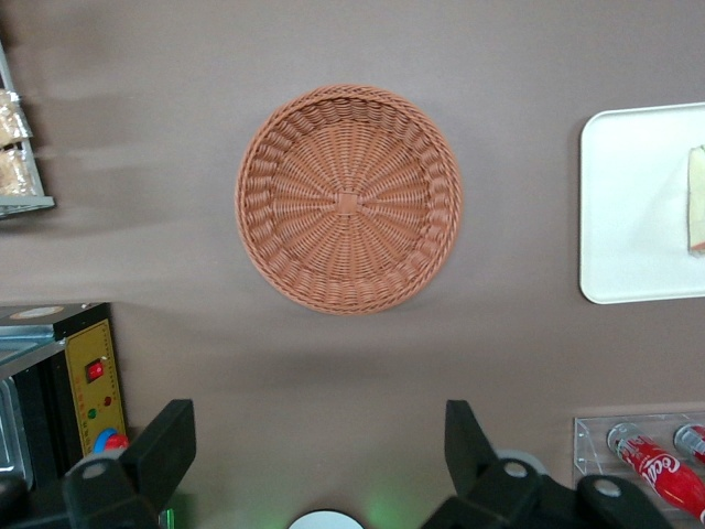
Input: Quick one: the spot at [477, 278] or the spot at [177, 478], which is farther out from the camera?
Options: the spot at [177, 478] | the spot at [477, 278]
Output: the spot at [477, 278]
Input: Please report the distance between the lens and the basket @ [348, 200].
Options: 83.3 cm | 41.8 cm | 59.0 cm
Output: 59.0 cm
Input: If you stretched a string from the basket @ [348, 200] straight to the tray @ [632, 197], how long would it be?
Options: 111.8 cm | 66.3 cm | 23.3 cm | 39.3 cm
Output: 39.3 cm
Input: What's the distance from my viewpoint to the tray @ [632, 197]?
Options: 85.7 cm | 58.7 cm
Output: 58.7 cm
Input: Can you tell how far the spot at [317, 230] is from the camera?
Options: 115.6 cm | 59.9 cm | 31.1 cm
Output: 59.9 cm
